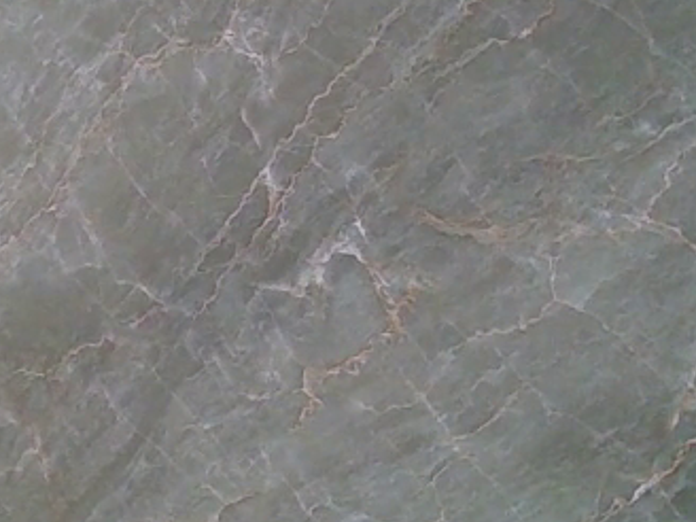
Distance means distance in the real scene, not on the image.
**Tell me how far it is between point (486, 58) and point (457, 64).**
Going straight from point (486, 58) to point (457, 64) covers 0.7 centimetres.

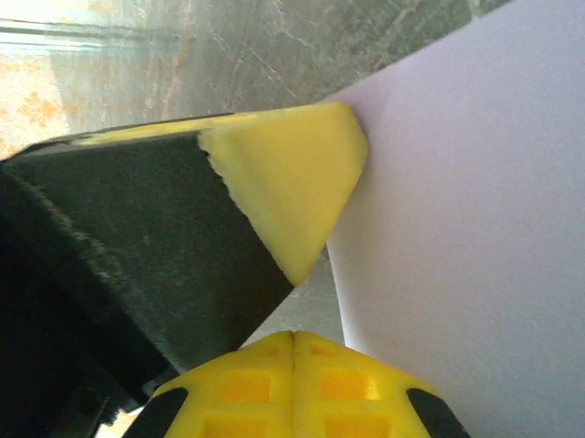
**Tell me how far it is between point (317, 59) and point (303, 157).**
Going straight from point (317, 59) to point (303, 157) covers 3.7 centimetres.

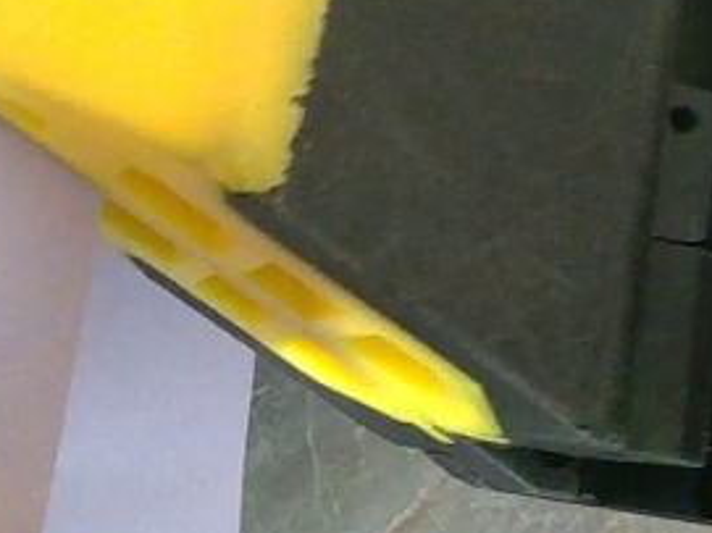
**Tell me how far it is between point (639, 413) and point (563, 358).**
Going straight from point (639, 413) to point (563, 358) covers 1.1 centimetres.

